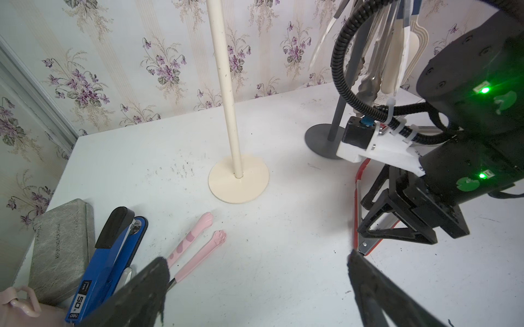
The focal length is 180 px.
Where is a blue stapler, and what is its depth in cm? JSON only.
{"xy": [124, 228], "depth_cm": 30.5}
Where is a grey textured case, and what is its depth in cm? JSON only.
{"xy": [64, 237], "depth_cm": 30.4}
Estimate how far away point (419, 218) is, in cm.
19.4
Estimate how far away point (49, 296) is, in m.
0.253
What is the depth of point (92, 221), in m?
0.353
